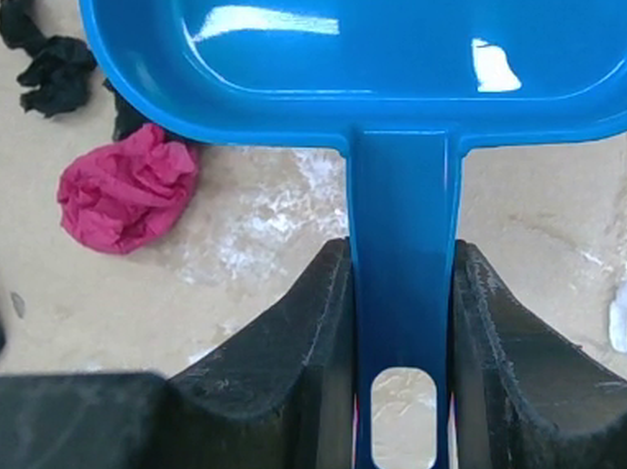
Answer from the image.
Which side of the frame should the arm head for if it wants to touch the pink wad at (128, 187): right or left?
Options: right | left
left
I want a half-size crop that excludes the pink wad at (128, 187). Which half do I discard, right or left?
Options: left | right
left
